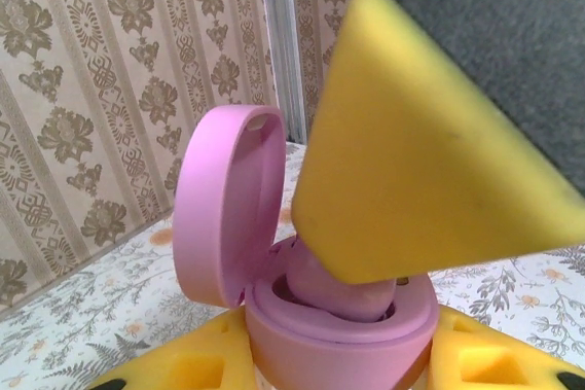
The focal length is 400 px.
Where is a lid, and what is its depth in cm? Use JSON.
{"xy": [216, 199], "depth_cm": 6.8}
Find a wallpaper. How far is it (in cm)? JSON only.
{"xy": [131, 35], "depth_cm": 55.0}
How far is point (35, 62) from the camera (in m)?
0.463
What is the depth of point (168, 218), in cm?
61.4
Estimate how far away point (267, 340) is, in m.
0.074
